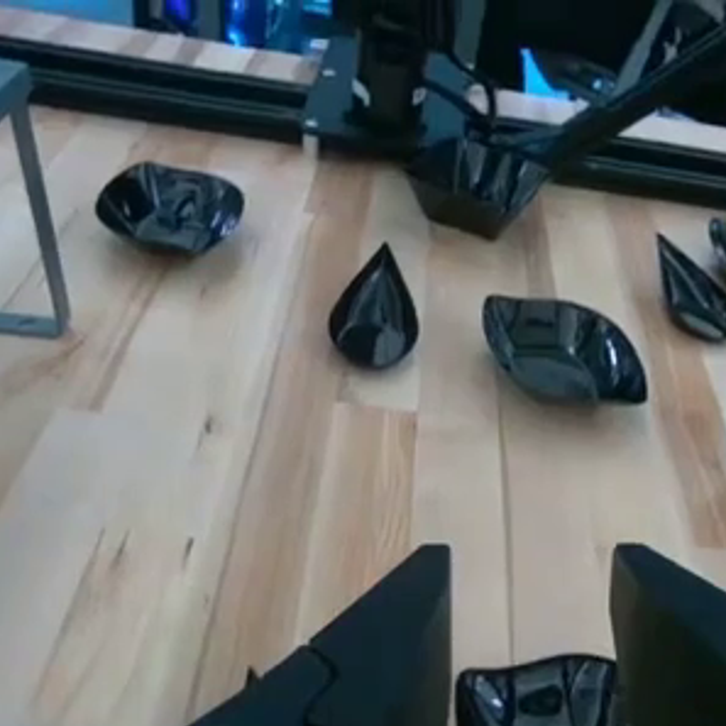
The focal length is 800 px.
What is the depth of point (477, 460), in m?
0.402
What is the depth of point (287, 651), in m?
0.310
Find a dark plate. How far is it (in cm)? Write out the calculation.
Pixel: (169, 209)
Opposite edges: (98, 195), (237, 223)
Span in the image = sqrt((237 - 98)^2 + (223 - 195)^2) = 142 px
True span ≈ 8.2 cm
Distance = focal length * true span / span in the image = 800 * 8.2 / 142 = 46.2 cm
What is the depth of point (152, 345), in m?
0.423
